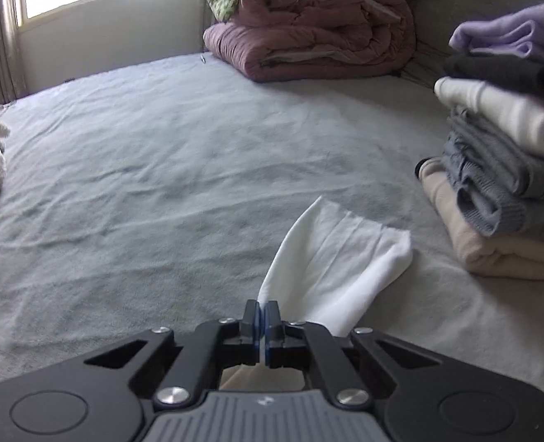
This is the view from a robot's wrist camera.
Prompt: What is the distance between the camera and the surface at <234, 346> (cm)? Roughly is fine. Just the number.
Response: 9

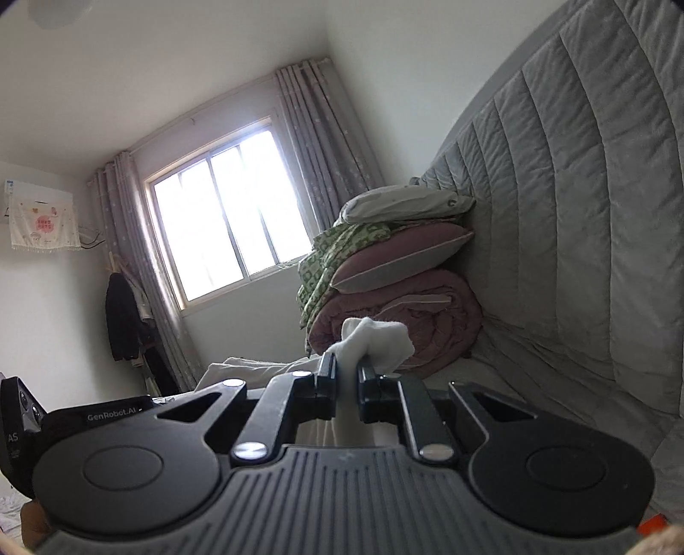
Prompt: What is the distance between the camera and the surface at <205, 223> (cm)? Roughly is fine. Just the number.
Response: 263

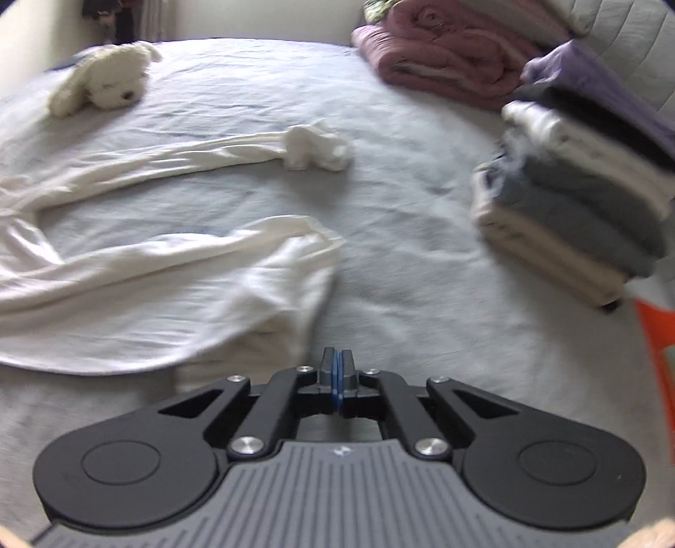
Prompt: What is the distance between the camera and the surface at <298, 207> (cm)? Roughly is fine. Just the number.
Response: 26

